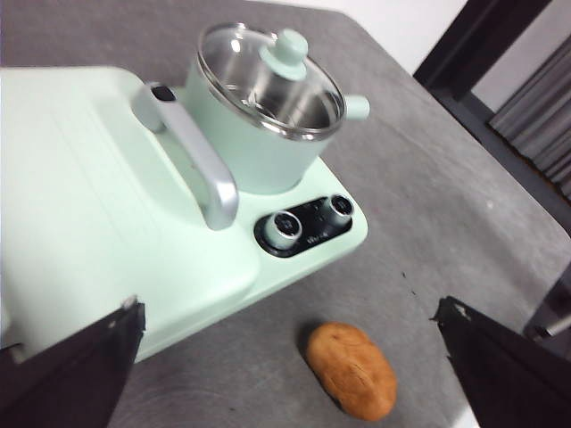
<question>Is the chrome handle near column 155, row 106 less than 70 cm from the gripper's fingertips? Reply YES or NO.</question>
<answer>YES.</answer>
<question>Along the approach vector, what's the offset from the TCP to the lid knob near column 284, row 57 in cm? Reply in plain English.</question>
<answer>Still 29.3 cm.</answer>
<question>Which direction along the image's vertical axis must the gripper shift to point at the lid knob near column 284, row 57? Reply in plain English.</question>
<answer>Direction: up.</answer>
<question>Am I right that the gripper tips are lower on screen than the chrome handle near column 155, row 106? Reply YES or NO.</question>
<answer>YES.</answer>
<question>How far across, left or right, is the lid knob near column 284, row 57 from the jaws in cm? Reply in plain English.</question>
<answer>I'd say 0.8 cm to the left.</answer>
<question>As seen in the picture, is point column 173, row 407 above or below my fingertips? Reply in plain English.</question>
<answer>Point column 173, row 407 appears below the fingertips in the picture.</answer>
